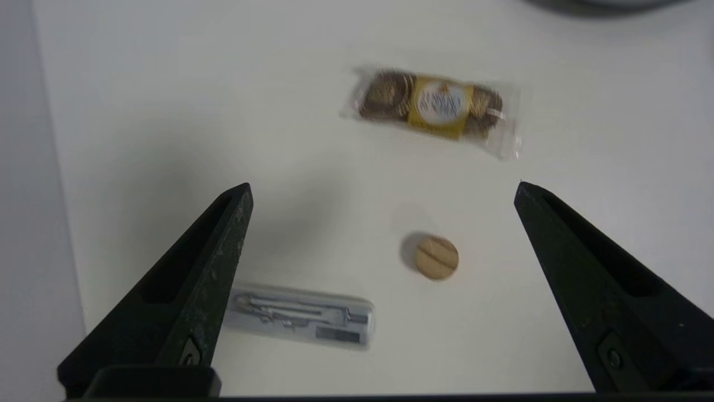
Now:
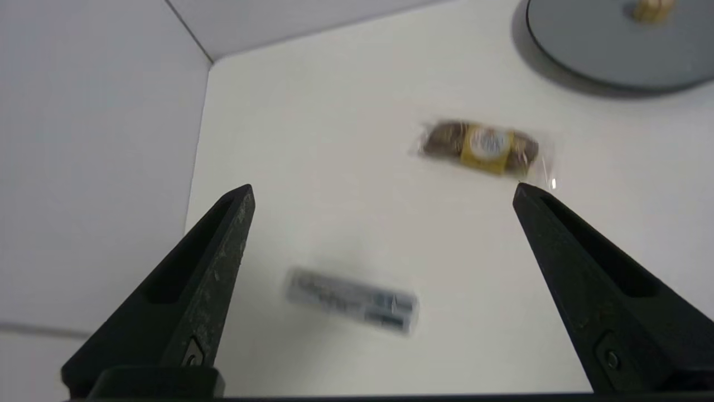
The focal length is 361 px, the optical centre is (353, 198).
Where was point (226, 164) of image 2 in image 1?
[103, 152]
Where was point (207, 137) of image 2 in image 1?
[66, 112]
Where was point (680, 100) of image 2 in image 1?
[669, 16]
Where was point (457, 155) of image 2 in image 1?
[403, 119]
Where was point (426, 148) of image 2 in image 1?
[363, 112]
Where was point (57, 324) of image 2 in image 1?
out of view
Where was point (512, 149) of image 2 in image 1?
[471, 111]
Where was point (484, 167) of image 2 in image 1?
[437, 132]
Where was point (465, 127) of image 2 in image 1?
[411, 83]
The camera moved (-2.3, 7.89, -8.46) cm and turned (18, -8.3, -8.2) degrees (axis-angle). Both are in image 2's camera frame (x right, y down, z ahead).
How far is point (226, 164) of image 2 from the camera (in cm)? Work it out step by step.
Match in image 1: (103, 152)
Lens distortion: small
Corrected for the turn = (103, 152) rotated by (-18, 8.3, 8.2) degrees = (175, 236)
Parallax in y = 236 - 164 = 72 px
Pixels from centre = 236 - 198 = 38 px
Depth = (focal length * move down - pixels from centre * move ahead) / parallax = (361 * 7.89 - 38 * (-8.46)) / 72 = (2848.29 - (-321.48)) / 72 = 3169.77 / 72 = 44.0 cm
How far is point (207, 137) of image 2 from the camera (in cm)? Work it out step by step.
Match in image 1: (66, 112)
Lens distortion: small
Corrected for the turn = (66, 112) rotated by (-18, 8.3, 8.2) degrees = (157, 198)
Parallax in y = 198 - 137 = 61 px
Pixels from centre = 198 - 198 = 0 px
Depth = (focal length * move down - pixels from centre * move ahead) / parallax = (361 * 7.89 - 0 * (-8.46)) / 61 = (2848.29 - 0) / 61 = 2848.29 / 61 = 46.7 cm
